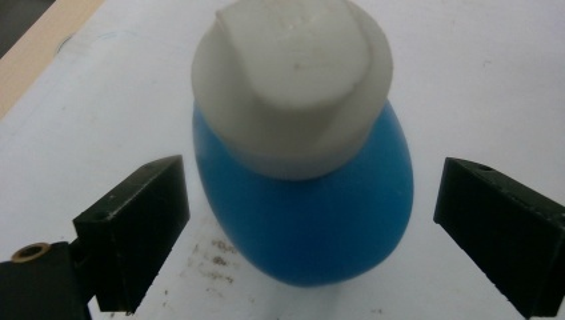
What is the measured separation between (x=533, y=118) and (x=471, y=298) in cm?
15.8

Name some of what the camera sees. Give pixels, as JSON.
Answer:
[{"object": "white cap", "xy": [293, 74]}]

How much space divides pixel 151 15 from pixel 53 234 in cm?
23.9

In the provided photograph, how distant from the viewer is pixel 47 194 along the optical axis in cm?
24.9

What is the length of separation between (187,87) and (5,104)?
0.212 m

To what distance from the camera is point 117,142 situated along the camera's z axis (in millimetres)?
262

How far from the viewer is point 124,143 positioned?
261 mm

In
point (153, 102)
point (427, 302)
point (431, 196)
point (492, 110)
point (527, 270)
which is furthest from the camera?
point (153, 102)

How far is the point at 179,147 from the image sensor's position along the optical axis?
0.255 m

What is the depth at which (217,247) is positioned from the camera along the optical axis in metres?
0.222

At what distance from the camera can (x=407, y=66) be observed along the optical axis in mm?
267

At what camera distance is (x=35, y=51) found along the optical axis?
33.9cm

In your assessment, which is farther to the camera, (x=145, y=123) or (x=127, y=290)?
(x=145, y=123)

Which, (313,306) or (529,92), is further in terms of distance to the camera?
(529,92)

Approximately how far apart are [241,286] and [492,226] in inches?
6.96

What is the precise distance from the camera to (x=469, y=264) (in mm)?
204

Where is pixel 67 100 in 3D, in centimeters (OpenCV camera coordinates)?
(-21.3, -5.9, 28.4)

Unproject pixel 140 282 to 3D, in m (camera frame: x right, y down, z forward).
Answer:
(-0.035, 0.030, 0.071)
